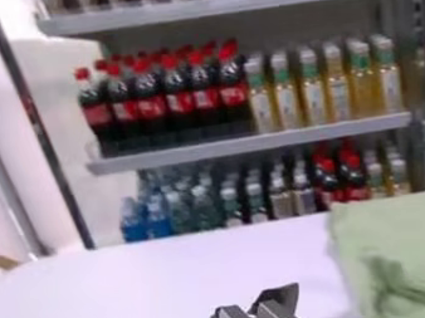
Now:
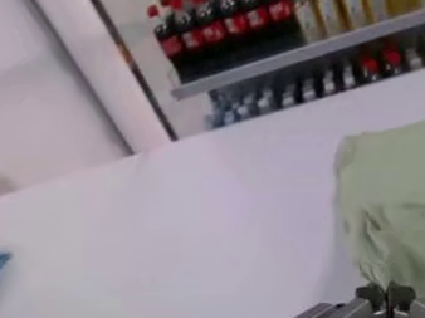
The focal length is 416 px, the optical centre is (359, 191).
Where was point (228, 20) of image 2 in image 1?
[171, 97]
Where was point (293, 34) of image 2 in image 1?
[245, 121]
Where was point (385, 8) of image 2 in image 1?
[348, 108]
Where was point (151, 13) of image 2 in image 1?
[79, 75]
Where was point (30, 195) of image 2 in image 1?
out of view
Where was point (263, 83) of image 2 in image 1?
[202, 167]
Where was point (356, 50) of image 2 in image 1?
[313, 147]
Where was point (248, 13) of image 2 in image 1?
[196, 92]
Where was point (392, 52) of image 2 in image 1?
[351, 153]
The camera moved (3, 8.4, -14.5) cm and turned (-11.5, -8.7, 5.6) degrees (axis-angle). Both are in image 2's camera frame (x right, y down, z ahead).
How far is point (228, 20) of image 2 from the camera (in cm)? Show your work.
In image 1: (171, 97)
Lens distortion: small
With the camera's turn undone = (171, 97) rotated by (11.5, 8.7, -5.6) degrees = (222, 29)
Parallax in y = 29 − 20 = 9 px, too small to triangulate
Depth ≈ 121.6 cm
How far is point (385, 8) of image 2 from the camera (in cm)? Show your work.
In image 1: (348, 108)
Lens distortion: small
With the camera's turn undone = (348, 108) rotated by (11.5, 8.7, -5.6) degrees = (400, 14)
Parallax in x = 400 − 385 = 15 px
Pixels from centre = 400 − 359 = 41 px
Depth = (focal length × move right − pixels from centre × move ahead) ÷ parallax = (416 × 3 − 41 × (-14.5)) ÷ 15 = (1248 − (-594.5)) ÷ 15 = 1842.5 ÷ 15 = 122.8 cm
